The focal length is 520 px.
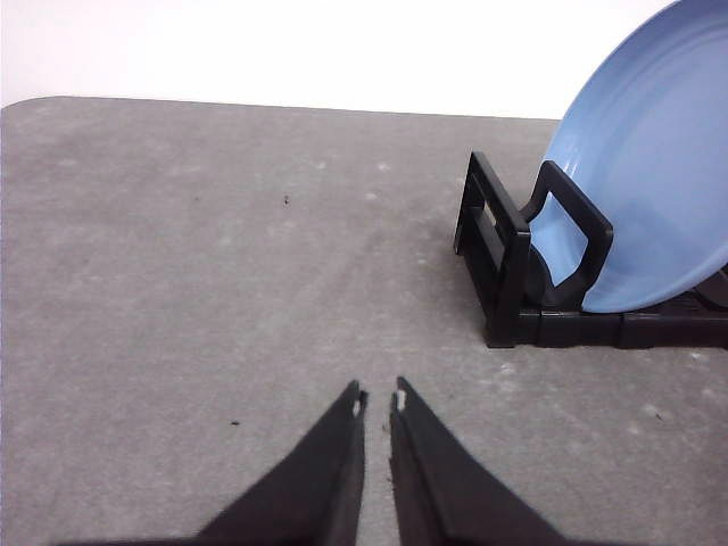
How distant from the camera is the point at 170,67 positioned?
66.2 centimetres

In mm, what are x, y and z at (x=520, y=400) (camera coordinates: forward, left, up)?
(279, -76, -69)

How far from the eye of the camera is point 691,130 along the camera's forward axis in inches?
12.20

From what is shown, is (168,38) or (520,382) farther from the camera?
(168,38)

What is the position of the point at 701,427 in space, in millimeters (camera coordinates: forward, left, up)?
(272, -169, -81)

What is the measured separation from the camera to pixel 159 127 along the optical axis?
0.594 m

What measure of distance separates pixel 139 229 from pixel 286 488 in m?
0.371

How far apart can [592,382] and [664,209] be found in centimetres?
11.3

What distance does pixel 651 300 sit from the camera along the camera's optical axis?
0.879ft

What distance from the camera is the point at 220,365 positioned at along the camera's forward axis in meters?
0.285

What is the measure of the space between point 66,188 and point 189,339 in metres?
0.249

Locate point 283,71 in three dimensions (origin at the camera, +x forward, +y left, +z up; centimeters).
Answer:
(67.1, 12.3, 26.0)

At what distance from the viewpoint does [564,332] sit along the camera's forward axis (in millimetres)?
314

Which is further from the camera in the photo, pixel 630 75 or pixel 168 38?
pixel 168 38

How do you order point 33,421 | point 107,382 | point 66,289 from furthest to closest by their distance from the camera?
point 66,289, point 107,382, point 33,421

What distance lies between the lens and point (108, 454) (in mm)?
234

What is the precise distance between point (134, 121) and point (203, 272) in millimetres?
346

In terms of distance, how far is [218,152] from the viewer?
1.787ft

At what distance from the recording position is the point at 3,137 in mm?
543

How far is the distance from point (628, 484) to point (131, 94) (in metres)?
0.702

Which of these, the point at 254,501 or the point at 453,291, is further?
the point at 453,291

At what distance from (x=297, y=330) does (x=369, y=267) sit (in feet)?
0.285

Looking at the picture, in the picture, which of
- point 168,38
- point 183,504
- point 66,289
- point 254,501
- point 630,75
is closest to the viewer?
point 254,501
